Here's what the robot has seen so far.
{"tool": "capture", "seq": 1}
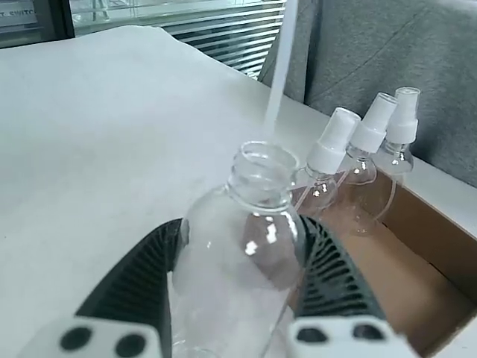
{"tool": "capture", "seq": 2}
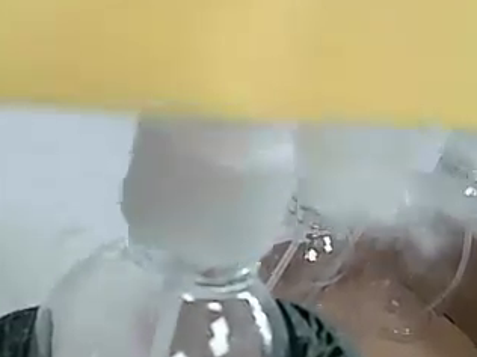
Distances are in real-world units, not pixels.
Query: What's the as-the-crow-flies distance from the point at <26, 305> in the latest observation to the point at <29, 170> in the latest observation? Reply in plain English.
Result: Around 117 millimetres.
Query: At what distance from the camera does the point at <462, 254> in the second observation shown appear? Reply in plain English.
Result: Roughly 346 millimetres from the viewpoint.
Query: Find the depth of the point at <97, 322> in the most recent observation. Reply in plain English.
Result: Depth: 107 millimetres.
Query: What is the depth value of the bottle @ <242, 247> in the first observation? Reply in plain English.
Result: 113 millimetres from the camera.
